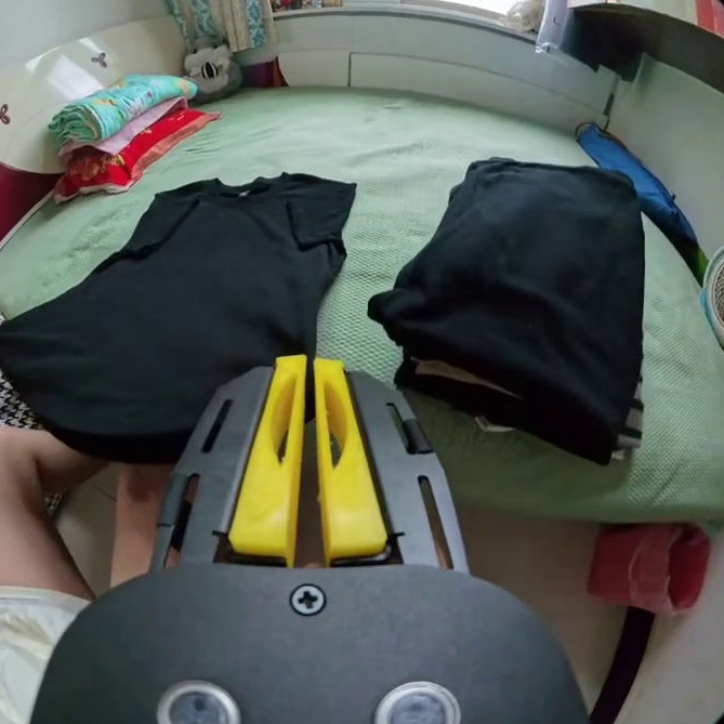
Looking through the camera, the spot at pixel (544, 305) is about 24.4 cm away.
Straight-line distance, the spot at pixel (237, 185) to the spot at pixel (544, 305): 63.0 cm.
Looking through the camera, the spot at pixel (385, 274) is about 43.1 cm away.
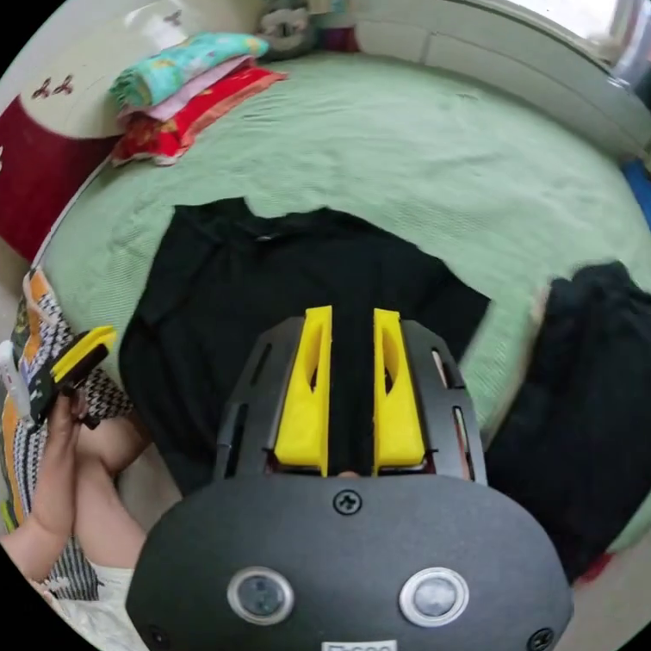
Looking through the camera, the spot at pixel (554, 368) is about 15.8 cm away.
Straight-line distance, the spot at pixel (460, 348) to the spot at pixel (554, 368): 12.2 cm.
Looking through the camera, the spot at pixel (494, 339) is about 26.5 cm away.
